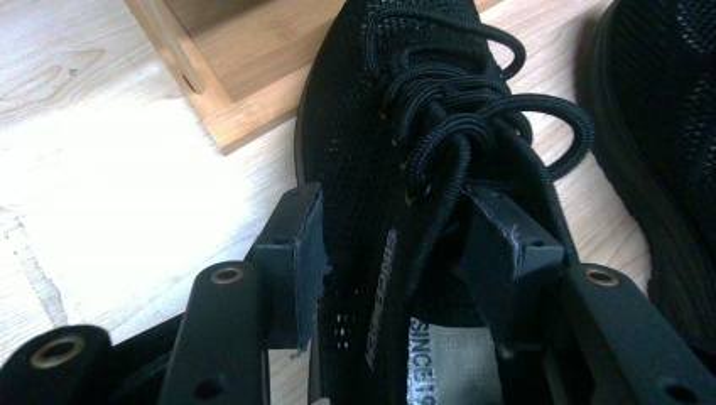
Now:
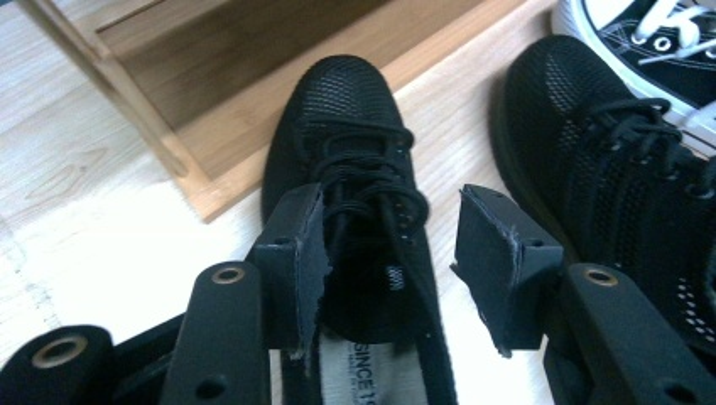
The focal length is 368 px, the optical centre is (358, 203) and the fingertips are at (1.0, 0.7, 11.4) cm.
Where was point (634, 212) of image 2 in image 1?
out of view
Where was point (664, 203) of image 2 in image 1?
out of view
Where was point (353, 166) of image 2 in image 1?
[447, 83]
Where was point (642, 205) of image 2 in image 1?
out of view
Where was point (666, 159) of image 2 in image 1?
out of view
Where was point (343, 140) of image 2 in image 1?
[427, 53]
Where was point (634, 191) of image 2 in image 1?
out of view
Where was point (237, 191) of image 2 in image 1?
[266, 118]
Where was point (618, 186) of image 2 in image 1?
out of view
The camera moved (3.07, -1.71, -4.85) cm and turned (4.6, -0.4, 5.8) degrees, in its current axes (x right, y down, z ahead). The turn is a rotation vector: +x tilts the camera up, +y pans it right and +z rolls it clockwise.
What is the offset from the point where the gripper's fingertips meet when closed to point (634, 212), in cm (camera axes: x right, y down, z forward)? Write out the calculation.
Match in image 1: out of view, so can't triangulate
Estimated depth ≈ 17.8 cm
Right of the camera ≈ 13.6 cm
Down from the camera ≈ 0.5 cm
From the fingertips = (right, down, depth) - fingertips = (13.6, 0.5, 17.8) - (1.0, 0.7, 11.4) = (12.6, -0.2, 6.4) cm
Between the fingers? no
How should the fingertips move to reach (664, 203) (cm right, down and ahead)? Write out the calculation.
Match in image 1: out of view, so can't triangulate
Estimated depth ≈ 16.8 cm
Right of the camera ≈ 14.2 cm
Down from the camera ≈ 0.0 cm
From the fingertips = (right, down, depth) - fingertips = (14.2, 0.0, 16.8) - (1.0, 0.7, 11.4) = (13.2, -0.7, 5.4) cm
Between the fingers? no
